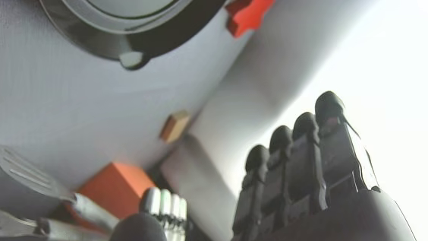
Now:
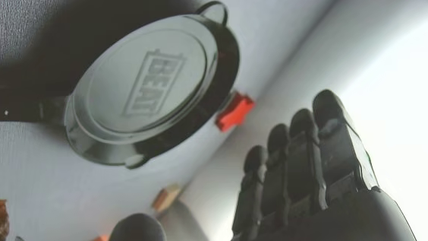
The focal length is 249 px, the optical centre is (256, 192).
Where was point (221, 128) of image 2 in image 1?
[234, 33]
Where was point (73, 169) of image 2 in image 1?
[61, 65]
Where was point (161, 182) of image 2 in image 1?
[168, 106]
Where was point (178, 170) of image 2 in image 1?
[186, 92]
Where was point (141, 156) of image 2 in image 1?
[140, 55]
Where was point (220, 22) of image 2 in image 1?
out of view
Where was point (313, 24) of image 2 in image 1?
out of view
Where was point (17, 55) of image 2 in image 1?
out of view
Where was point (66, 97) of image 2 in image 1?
out of view
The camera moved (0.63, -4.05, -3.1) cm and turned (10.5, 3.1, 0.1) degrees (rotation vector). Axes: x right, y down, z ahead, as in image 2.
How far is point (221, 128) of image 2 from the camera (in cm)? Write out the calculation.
Same point in image 1: (234, 33)
Lens distortion: small
Corrected for the turn = (234, 33) rotated by (-10.5, -3.1, -0.1) degrees = (223, 90)
Shift in y = 90 − 128 = -38 px
Pixels from centre = 90 − 192 = -102 px
Depth = (focal length × move down − pixels from centre × move ahead) / shift = (249 × (-4.05) − (-102) × (-3.1)) / (-38) = (-1008.45 − 316.2) / (-38) = -1324.65 / (-38) = 34.9 cm
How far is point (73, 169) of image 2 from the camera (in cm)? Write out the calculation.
Same point in image 1: (61, 65)
Lens distortion: small
Corrected for the turn = (61, 65) rotated by (-10.5, -3.1, -0.1) degrees = (54, 114)
Shift in y = 114 − 169 = -55 px
Pixels from centre = 114 − 192 = -78 px
Depth = (focal length × move down − pixels from centre × move ahead) / shift = (249 × (-4.05) − (-78) × (-3.1)) / (-55) = (-1008.45 − 241.8) / (-55) = -1250.25 / (-55) = 22.7 cm
